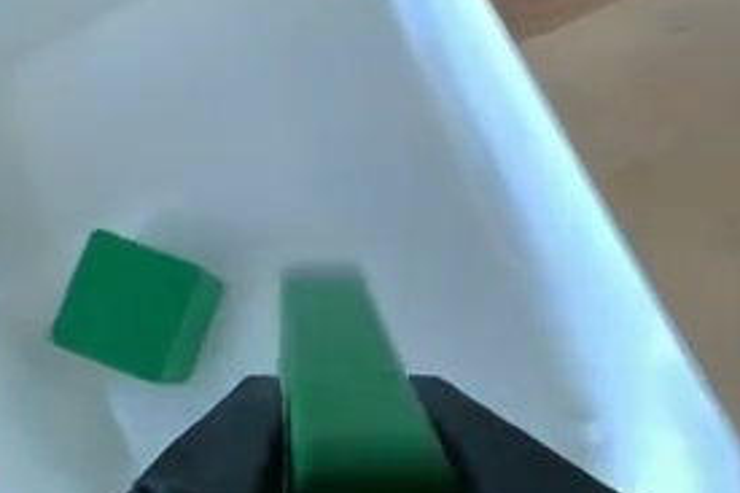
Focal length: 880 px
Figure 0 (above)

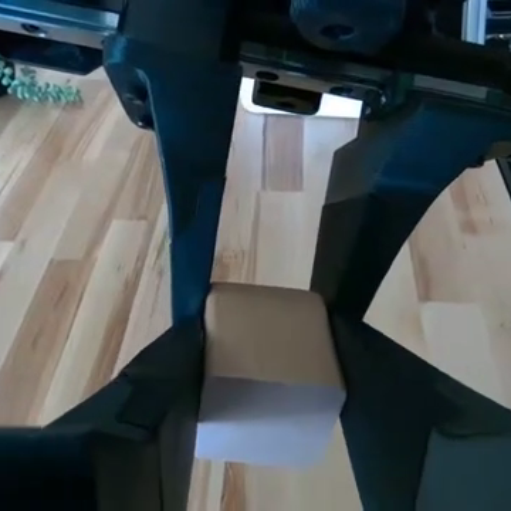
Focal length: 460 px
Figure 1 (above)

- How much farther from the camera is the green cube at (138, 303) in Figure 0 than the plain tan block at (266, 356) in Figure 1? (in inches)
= 4.7
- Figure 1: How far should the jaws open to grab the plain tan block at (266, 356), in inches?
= 1.1
